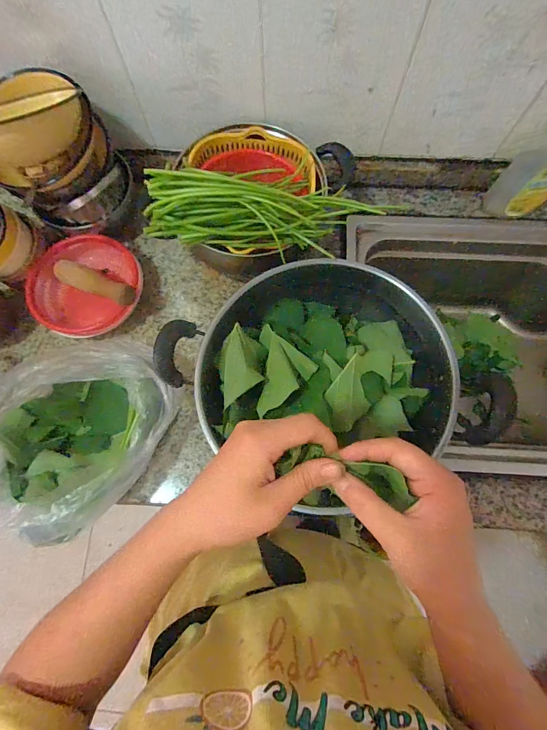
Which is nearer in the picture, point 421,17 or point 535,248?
point 421,17

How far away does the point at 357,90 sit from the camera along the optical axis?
50.8 centimetres

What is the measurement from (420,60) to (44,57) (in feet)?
1.77

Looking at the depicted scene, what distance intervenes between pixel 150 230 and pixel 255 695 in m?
0.49

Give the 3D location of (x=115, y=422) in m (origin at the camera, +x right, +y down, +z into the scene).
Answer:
(-0.246, 0.089, 0.531)

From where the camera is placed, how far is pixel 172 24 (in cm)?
44.8

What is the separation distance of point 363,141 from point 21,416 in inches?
28.02

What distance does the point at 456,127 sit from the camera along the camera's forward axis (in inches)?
22.26

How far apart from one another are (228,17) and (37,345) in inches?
22.21

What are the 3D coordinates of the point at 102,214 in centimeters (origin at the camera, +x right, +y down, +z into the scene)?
(-28.2, -24.8, 56.4)

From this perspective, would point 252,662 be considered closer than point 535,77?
Yes

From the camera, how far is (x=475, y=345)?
82.3cm

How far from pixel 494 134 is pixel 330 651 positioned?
0.76 m

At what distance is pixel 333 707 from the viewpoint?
0.20 metres

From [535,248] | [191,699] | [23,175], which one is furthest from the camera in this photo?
[535,248]

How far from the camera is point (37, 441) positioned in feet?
1.72

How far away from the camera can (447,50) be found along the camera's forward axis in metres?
0.46

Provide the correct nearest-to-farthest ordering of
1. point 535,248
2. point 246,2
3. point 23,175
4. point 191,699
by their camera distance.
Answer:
point 191,699
point 246,2
point 23,175
point 535,248

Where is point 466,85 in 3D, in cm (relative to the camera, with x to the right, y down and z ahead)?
(28.4, -41.2, 50.4)

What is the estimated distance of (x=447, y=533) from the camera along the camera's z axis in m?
0.21

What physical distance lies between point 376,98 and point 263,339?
1.344 feet

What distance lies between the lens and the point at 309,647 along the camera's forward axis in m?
0.25

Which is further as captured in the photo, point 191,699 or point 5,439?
point 5,439
